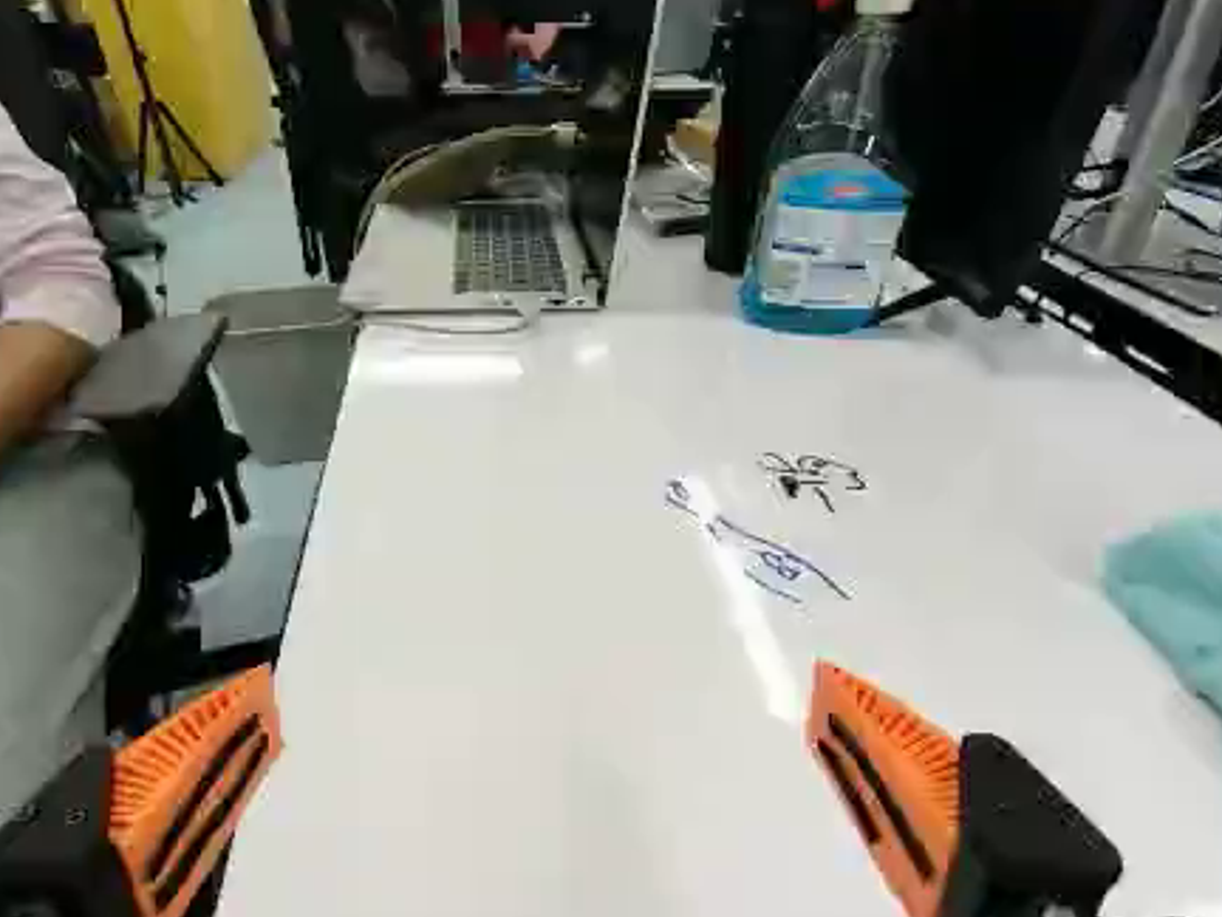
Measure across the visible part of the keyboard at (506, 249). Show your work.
True size ≈ 9.9 cm
Endpoints: (456, 249), (558, 249)
Apparent size = 558 - 456 = 102 px
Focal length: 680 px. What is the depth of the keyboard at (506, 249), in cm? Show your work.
Distance = focal length × true size / apparent size = 680 × 9.9 / 102 = 66.0 cm
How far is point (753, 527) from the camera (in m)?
0.362
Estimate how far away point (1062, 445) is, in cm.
43.1
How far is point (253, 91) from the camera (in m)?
3.485
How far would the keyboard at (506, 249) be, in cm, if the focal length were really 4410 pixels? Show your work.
Distance = focal length × true size / apparent size = 4410 × 9.9 / 102 = 428.0 cm
